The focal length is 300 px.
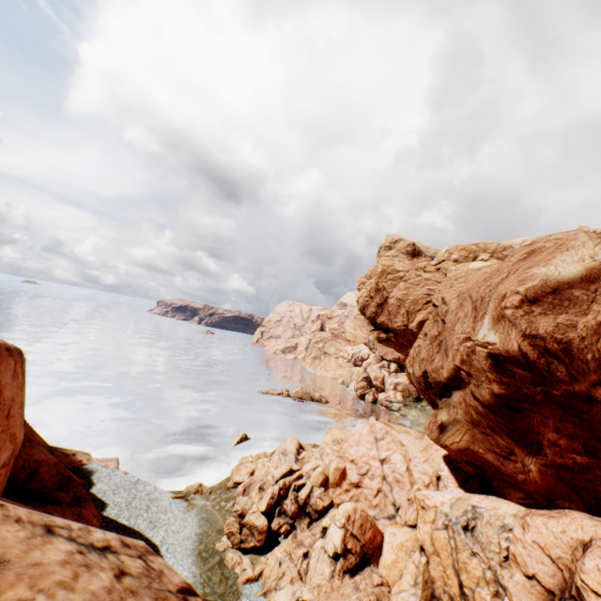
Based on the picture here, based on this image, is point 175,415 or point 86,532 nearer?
point 86,532

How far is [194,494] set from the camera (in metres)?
29.6

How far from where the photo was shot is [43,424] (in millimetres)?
37375

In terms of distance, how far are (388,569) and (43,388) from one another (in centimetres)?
5543

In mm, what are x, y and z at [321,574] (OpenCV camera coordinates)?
(1414, 18318, 20109)

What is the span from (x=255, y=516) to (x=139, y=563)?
22.9 m

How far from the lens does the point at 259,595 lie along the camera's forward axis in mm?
19875

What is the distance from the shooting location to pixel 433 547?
749 inches

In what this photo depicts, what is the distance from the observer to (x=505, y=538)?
1636 centimetres

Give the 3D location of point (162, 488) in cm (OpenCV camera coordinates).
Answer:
(-1361, 1863, 2973)

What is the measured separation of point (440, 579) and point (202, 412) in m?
41.9

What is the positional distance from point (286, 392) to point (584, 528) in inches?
2405

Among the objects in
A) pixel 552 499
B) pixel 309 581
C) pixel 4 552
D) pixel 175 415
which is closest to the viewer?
pixel 4 552

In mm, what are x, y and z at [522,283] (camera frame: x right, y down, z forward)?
(10797, -845, 14609)

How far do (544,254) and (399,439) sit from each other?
18.7m

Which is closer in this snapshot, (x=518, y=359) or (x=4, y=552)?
(x=4, y=552)

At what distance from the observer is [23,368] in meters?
20.1

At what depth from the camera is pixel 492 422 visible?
672 inches

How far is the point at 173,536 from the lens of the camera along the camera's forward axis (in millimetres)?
22672

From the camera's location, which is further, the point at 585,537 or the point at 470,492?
the point at 470,492

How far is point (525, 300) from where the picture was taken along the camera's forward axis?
14438mm

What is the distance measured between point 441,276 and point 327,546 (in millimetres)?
46234

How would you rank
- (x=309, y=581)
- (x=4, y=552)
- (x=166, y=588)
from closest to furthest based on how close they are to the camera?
(x=4, y=552) → (x=166, y=588) → (x=309, y=581)
